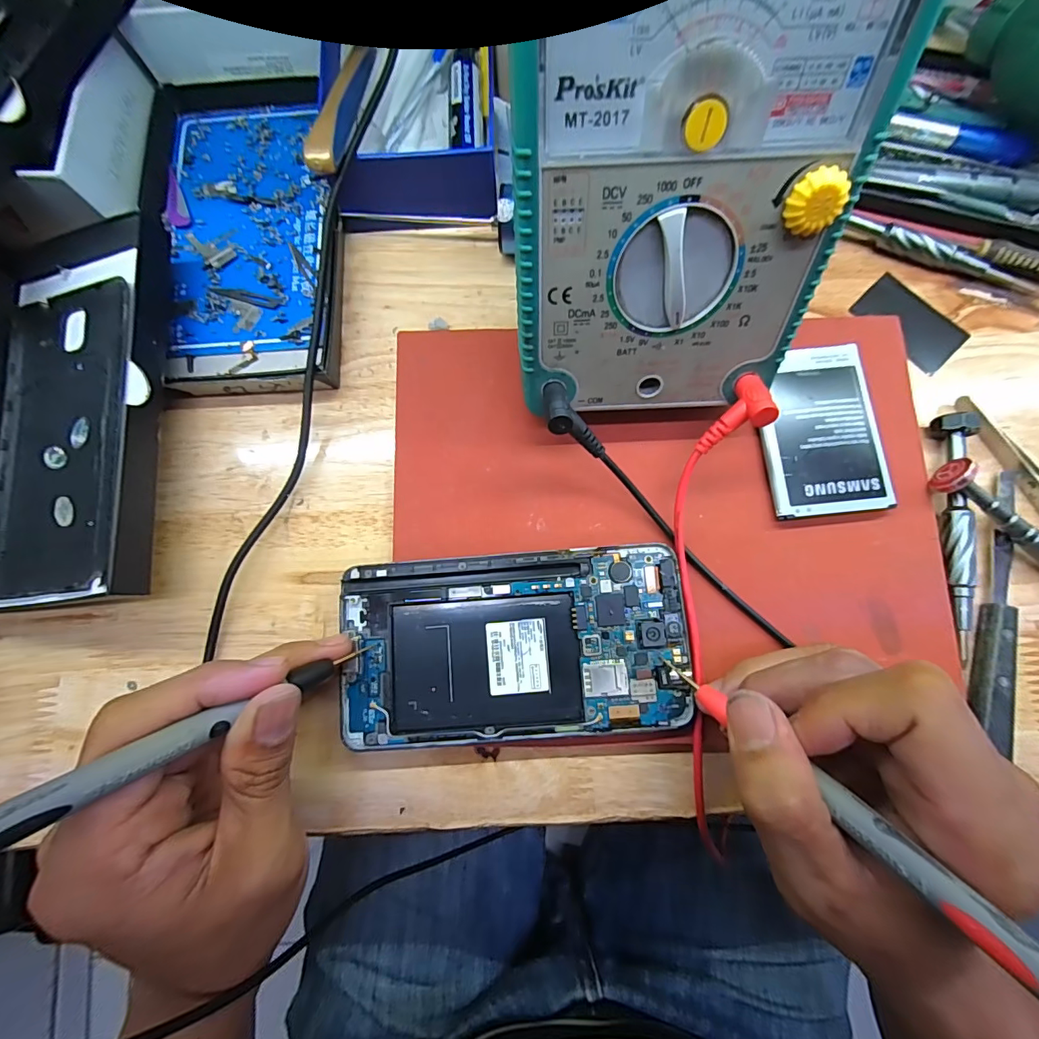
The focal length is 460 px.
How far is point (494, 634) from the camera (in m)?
0.197
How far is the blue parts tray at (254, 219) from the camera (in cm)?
23.5
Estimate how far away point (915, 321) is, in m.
0.231
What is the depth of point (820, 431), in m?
0.208
